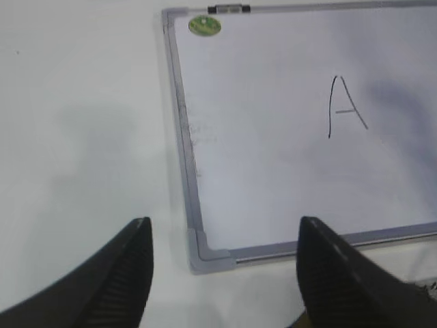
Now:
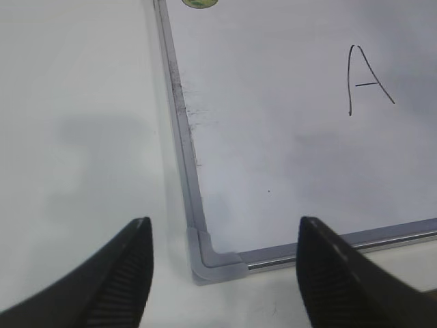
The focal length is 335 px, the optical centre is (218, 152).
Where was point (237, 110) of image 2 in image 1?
[233, 129]
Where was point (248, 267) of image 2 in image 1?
[236, 262]
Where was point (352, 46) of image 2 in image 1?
[335, 77]
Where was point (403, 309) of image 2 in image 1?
on the gripper
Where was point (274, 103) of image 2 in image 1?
[265, 124]
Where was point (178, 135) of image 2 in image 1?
[182, 149]
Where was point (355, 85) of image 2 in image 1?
[335, 112]
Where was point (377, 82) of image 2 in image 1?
[354, 110]
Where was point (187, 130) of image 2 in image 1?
[189, 145]
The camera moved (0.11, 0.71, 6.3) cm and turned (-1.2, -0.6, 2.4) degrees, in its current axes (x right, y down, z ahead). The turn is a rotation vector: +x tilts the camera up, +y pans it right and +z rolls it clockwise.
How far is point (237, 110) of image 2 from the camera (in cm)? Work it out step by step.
Same point in image 1: (233, 129)
Lens distortion: small
Without the rotation = (233, 129) rotated by (1.2, 0.6, -2.4) degrees = (235, 121)
Parallax in y = 121 - 110 = 11 px
Pixels from centre = 121 - 152 = -31 px
Depth = (focal length * move down - pixels from centre * move ahead) / parallax = (335 * 0.71 - (-31) * 6.3) / 11 = (237.85 - (-195.3)) / 11 = 433.15 / 11 = 39.4 cm
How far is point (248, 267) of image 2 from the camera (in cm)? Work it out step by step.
Same point in image 1: (236, 262)
Lens distortion: small
Without the rotation = (236, 262) rotated by (1.2, 0.6, -2.4) degrees = (244, 253)
Parallax in y = 253 - 267 = -14 px
Pixels from centre = 253 - 152 = 101 px
Depth = (focal length * move down - pixels from centre * move ahead) / parallax = (335 * 0.71 - 101 * 6.3) / (-14) = (237.85 - 636.3) / (-14) = -398.45 / (-14) = 28.5 cm
